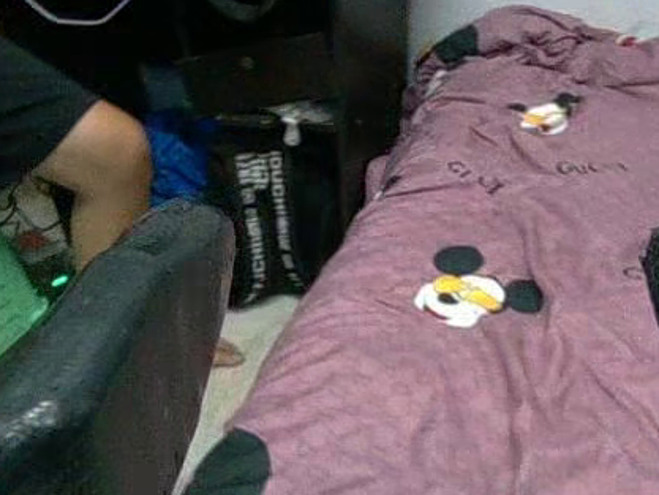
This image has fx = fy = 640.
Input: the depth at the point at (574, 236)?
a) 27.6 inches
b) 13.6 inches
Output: a) 27.6 inches
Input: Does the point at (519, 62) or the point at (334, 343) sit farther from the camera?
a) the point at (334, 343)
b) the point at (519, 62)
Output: b) the point at (519, 62)
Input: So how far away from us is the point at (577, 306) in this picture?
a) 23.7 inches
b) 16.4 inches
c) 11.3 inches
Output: a) 23.7 inches
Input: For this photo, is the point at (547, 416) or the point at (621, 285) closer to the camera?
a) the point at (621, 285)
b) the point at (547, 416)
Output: b) the point at (547, 416)
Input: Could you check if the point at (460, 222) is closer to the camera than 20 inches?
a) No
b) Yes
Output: a) No
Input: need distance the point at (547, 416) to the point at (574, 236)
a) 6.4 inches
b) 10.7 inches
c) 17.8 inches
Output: b) 10.7 inches
